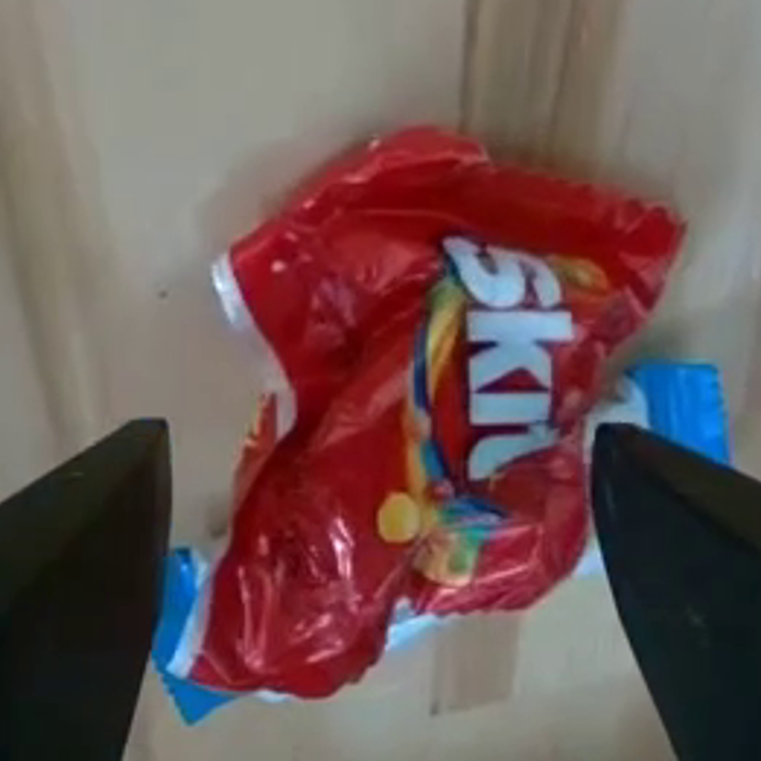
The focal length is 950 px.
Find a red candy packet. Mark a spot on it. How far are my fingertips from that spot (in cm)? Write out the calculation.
Where the fingertips would meet: pixel (387, 463), depth ≈ 11.0 cm
Red candy packet: pixel (450, 275), depth ≈ 11.0 cm
Ahead = object depth - fingertip depth = 11.0 - 11.0 = 0.0 cm
Right of the fingertips ≈ 0.7 cm
Down from the fingertips ≈ -2.2 cm
Total distance = sqrt(ahead^2 + right^2 + down^2) = sqrt(0.0^2 + 0.7^2 + (-2.2)^2) = 2.3 cm
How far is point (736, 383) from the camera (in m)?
0.152
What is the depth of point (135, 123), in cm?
10.8
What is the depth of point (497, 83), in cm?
11.4
